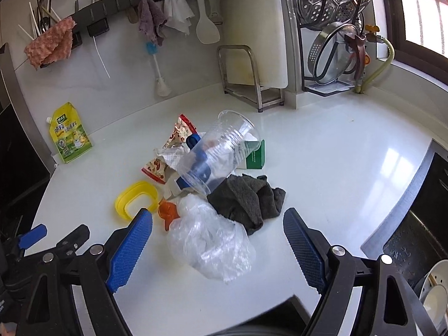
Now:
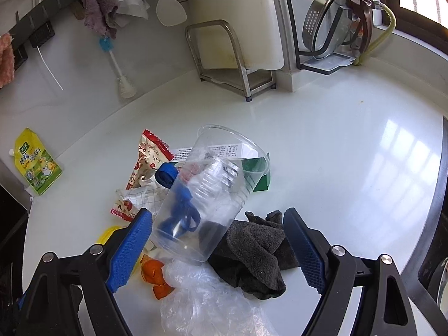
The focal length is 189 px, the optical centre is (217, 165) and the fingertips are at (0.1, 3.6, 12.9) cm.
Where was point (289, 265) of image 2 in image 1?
[269, 213]
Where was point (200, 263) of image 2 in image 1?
[206, 195]
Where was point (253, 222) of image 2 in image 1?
[246, 176]
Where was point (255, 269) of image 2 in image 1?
[242, 199]
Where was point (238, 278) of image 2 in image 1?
[230, 213]
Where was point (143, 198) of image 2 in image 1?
[172, 156]
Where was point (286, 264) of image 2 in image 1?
[266, 212]
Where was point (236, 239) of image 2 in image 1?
[233, 180]
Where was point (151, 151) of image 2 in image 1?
[183, 129]
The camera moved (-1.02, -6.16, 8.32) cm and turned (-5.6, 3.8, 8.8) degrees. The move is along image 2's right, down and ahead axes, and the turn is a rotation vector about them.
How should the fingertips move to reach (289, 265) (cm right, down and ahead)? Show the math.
In image 1: (269, 213)
Lens distortion: too large to triangulate
Estimated depth ≈ 13.4 cm
Right of the camera ≈ 6.1 cm
Down from the camera ≈ 8.4 cm
From the fingertips = (right, down, depth) - fingertips = (6.1, 8.4, 13.4) - (0.1, 3.6, 12.9) = (6.0, 4.8, 0.5) cm
Would closing now pinch that exact spot? no
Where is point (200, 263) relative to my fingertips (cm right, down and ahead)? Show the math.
In image 1: (206, 195)
Lens distortion: too large to triangulate
Estimated depth ≈ 13.1 cm
Right of the camera ≈ -1.3 cm
Down from the camera ≈ 7.5 cm
From the fingertips = (right, down, depth) - fingertips = (-1.3, 7.5, 13.1) - (0.1, 3.6, 12.9) = (-1.4, 3.9, 0.2) cm
Would closing now pinch that exact spot? no
